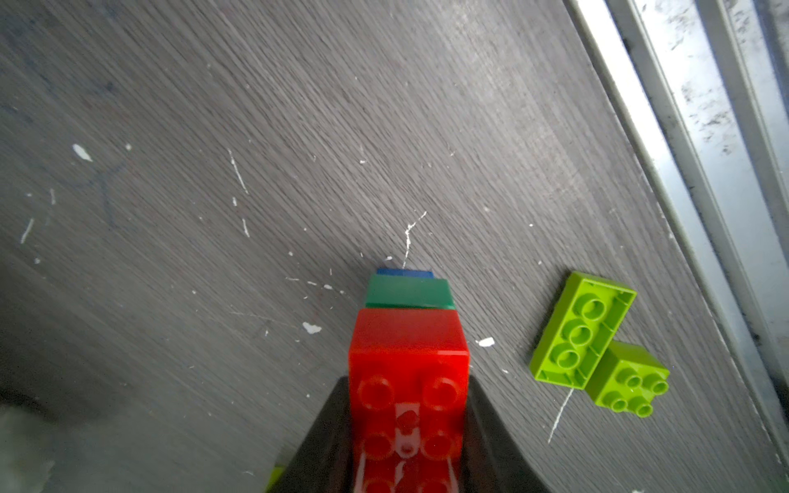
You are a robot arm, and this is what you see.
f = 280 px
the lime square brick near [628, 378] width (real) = 36 mm
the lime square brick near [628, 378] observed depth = 151 mm
